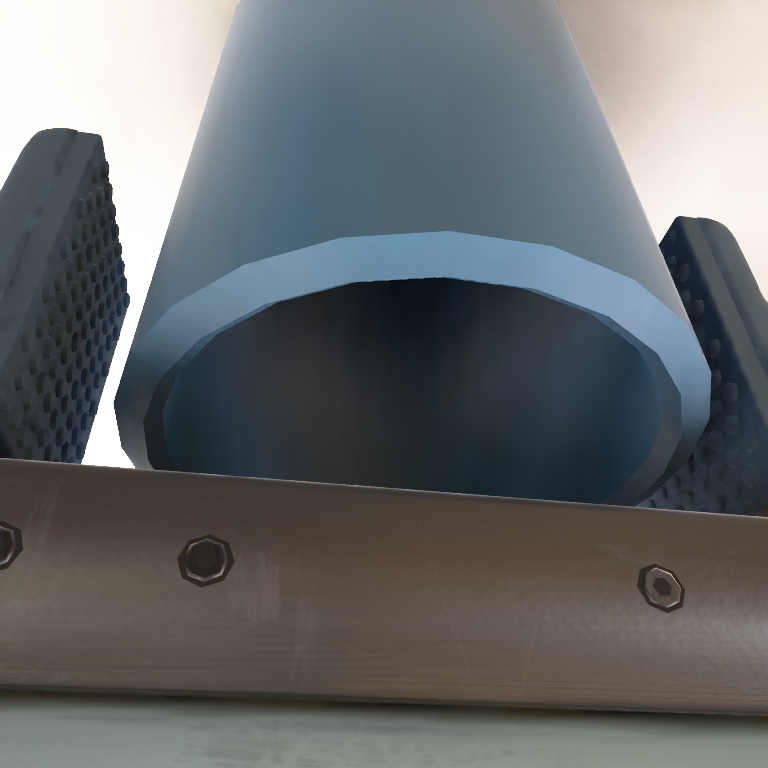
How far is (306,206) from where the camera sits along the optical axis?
0.239ft

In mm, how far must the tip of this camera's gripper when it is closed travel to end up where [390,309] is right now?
32

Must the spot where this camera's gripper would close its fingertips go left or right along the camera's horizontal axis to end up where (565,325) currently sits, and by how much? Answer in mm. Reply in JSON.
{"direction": "right", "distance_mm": 33}

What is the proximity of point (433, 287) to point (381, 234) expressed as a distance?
97mm

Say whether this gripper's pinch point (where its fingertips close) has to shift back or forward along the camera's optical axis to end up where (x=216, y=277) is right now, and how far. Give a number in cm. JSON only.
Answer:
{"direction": "back", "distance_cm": 5.7}

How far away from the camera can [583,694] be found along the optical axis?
6.0 centimetres

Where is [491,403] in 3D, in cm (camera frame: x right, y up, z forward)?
(2.1, -0.4, 13.9)

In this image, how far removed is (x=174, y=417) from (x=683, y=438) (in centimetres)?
7.0

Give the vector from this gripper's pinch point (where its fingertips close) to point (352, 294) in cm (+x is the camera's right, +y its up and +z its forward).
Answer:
(-0.8, -0.2, 3.2)

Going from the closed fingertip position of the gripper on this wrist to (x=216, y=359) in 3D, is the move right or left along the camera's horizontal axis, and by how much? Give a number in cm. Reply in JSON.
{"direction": "left", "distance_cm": 2.9}

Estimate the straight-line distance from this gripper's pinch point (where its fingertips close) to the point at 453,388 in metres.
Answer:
0.032

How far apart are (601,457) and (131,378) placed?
2.85 inches

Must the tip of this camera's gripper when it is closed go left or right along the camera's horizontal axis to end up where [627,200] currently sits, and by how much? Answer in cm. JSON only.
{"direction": "right", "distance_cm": 3.0}

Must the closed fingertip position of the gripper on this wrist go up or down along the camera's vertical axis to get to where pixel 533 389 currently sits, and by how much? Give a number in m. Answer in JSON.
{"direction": "down", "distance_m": 0.024}

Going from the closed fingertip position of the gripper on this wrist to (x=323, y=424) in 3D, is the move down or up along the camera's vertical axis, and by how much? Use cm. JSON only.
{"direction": "down", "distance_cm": 3.1}

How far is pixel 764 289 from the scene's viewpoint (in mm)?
200

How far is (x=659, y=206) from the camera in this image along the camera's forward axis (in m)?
0.176

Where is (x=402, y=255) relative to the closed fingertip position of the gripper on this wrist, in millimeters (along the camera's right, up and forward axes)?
(1, -10, -61)

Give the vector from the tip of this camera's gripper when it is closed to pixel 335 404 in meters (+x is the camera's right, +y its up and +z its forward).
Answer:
(-0.010, -0.027, 0.012)

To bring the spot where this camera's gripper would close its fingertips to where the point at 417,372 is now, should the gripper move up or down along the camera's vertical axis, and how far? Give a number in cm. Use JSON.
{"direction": "down", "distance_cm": 2.0}
